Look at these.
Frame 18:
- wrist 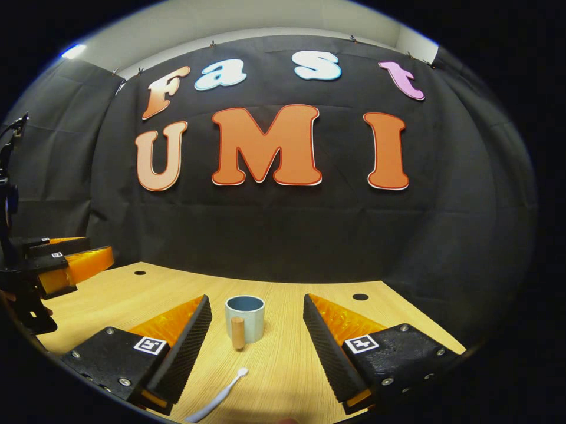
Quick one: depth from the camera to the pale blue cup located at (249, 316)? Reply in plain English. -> The camera is 28.4 centimeters from the pale blue cup located at (249, 316).
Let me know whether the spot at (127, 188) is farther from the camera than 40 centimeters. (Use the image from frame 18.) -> yep
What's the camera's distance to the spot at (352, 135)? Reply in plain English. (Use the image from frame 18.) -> Looks like 56.9 centimeters.
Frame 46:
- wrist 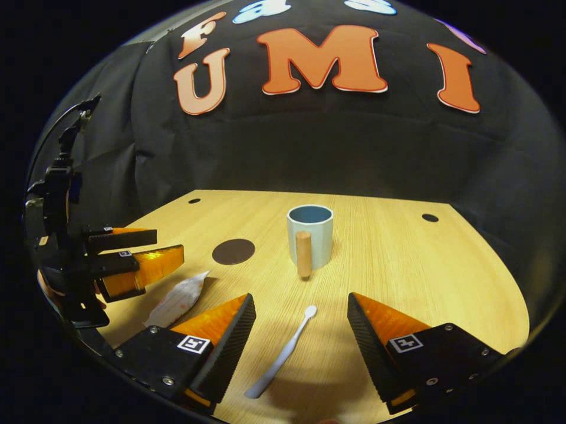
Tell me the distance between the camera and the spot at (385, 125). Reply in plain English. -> Its depth is about 44.2 centimeters.
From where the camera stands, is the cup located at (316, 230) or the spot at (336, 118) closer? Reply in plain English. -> The cup located at (316, 230) is nearer.
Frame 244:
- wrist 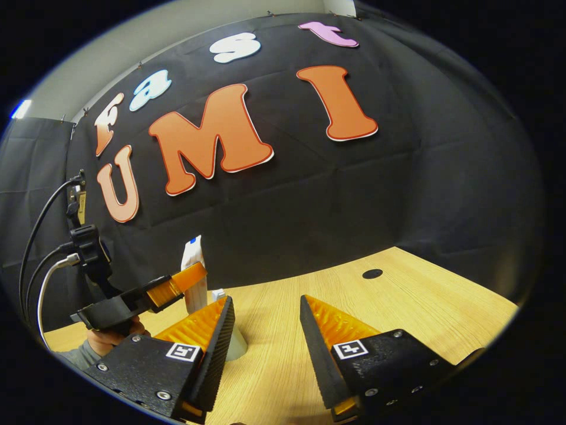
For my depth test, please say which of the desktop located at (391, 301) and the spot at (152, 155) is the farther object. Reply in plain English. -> The spot at (152, 155), it's more distant.
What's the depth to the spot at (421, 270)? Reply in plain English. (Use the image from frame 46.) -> The spot at (421, 270) sits about 24.6 centimeters away.
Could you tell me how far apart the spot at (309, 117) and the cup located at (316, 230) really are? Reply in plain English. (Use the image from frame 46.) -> Looks like 45.3 centimeters.
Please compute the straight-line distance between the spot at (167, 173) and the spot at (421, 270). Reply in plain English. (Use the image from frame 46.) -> Around 105.5 centimeters.
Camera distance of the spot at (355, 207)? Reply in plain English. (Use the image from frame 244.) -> The spot at (355, 207) sits about 51.2 centimeters away.
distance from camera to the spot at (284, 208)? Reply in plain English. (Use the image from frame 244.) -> Approximately 53.6 centimeters.
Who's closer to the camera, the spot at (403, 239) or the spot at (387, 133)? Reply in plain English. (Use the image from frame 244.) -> The spot at (387, 133) is nearer.
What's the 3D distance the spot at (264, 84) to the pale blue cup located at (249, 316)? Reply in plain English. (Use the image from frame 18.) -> I'd say 83.6 centimeters.
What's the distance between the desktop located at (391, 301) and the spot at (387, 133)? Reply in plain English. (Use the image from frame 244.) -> Approximately 48.2 centimeters.
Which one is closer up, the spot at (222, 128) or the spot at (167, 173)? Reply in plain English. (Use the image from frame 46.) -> The spot at (222, 128) is nearer the lens.
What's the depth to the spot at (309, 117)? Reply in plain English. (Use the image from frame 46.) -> Roughly 52.2 centimeters from the viewpoint.
